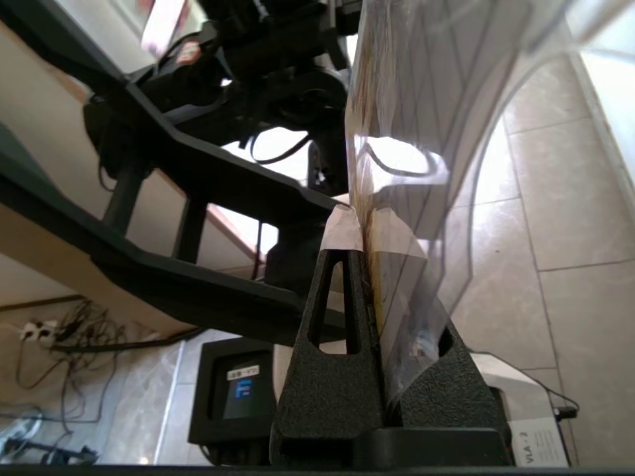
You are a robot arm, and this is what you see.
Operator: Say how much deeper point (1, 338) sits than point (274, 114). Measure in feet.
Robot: 5.9 ft
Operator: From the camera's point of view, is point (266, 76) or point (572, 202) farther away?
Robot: point (572, 202)
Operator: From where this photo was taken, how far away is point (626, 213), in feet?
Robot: 4.4 ft
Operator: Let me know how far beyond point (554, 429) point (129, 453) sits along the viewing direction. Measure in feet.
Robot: 2.2 ft
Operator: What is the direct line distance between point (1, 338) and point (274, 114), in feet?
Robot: 8.3 ft
